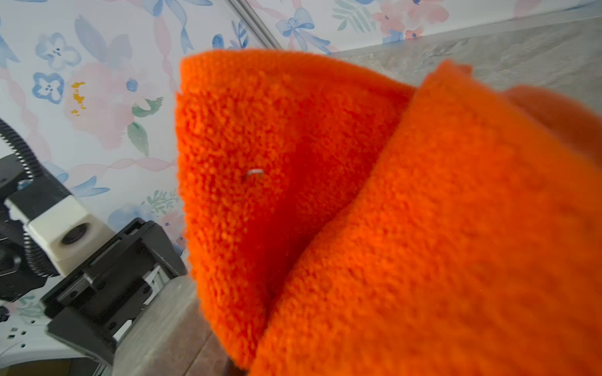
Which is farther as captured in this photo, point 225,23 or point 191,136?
point 225,23

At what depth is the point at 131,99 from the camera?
629 millimetres

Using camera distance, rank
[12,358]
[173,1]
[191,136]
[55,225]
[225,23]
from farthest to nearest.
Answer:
[225,23]
[173,1]
[12,358]
[55,225]
[191,136]

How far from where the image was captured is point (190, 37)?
0.702 m

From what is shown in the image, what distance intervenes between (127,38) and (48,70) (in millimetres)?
186

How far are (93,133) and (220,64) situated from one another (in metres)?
0.730

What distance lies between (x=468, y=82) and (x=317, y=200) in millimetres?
43

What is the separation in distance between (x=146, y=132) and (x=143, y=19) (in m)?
0.264

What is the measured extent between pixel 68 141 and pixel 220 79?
734 mm

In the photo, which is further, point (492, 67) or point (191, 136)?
point (492, 67)

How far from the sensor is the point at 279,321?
6.1 cm

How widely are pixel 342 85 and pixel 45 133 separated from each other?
750 mm

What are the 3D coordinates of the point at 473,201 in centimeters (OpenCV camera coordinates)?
(3.2, 0.2, 5.3)

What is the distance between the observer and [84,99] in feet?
1.835

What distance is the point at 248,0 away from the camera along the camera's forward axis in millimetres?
743

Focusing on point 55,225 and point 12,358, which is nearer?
point 55,225

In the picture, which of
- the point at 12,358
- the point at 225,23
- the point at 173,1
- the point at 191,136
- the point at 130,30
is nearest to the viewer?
the point at 191,136

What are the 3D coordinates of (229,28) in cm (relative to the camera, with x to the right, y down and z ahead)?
(-22.3, -45.1, 76.7)

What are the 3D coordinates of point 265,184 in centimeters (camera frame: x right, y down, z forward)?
(-0.9, -0.1, 6.5)

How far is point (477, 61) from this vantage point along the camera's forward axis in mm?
472

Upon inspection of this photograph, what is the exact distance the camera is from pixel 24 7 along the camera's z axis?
0.464 metres

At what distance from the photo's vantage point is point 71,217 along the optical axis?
0.158m

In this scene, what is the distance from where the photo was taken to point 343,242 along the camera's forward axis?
0.063 metres
